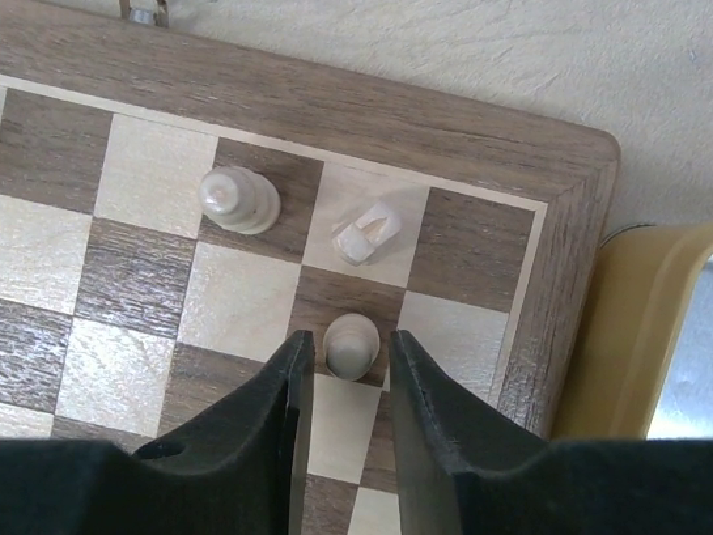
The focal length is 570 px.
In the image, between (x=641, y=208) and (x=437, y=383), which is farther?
(x=641, y=208)

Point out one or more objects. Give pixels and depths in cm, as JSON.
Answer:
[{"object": "yellow-rimmed tin", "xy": [629, 315], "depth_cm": 14.9}, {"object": "board", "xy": [119, 92], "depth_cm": 16.0}]

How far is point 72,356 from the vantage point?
0.164m

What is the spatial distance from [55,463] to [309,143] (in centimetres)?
13.6

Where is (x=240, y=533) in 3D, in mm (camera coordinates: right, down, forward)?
(-13, 29, 61)

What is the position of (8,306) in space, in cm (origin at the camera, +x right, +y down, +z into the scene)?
(-10.1, 1.1, 16.3)

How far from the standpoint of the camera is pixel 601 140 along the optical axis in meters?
0.161

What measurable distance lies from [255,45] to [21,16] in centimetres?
6.6

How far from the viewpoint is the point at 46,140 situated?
161mm

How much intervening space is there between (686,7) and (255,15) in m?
0.139

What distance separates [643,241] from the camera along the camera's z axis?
16.4 centimetres

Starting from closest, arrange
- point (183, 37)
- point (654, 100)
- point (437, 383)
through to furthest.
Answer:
point (437, 383) → point (183, 37) → point (654, 100)

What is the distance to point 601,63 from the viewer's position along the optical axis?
0.185 meters

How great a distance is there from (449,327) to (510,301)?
0.063 ft

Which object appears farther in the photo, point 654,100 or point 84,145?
point 654,100

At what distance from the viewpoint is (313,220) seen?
16.2 cm

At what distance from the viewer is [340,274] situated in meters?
0.163

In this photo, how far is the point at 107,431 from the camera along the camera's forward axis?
0.165 m
